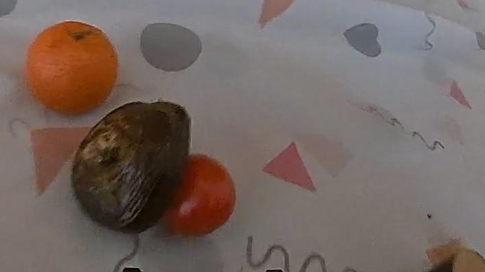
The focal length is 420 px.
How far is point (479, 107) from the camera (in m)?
0.272
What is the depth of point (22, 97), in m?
0.168
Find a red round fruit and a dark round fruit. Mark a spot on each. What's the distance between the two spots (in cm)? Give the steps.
Red round fruit: at (201, 207), depth ≈ 14.1 cm
Dark round fruit: at (129, 160), depth ≈ 12.9 cm
Difference in the image plane ≈ 2.7 cm
Depth difference = 14.1 − 12.9 = 1.2 cm
Straight-line distance = √(difference in the image plane² + depth difference²) = √(2.7² + 1.2²) = 3.0 cm
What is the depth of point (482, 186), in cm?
22.0
